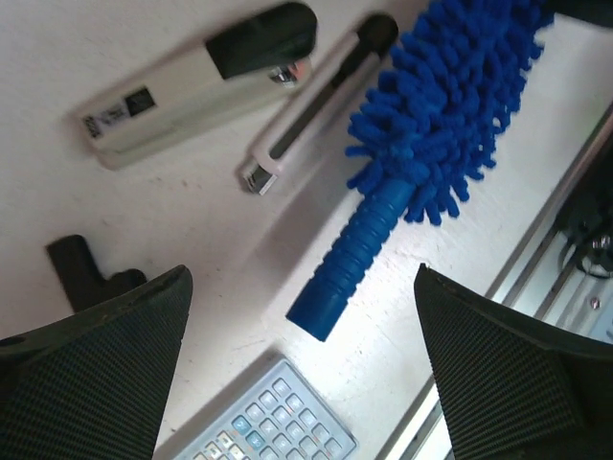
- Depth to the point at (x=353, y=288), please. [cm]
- Its depth is about 19.7 cm.
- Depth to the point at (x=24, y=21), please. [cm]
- Its depth is about 23.1 cm.
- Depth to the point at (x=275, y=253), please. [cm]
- Its depth is about 25.5 cm.
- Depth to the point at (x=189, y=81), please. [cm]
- Its depth is about 20.5 cm.
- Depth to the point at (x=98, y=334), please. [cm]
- Its depth is about 8.3 cm.
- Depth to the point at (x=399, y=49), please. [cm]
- Its depth is about 22.4 cm.
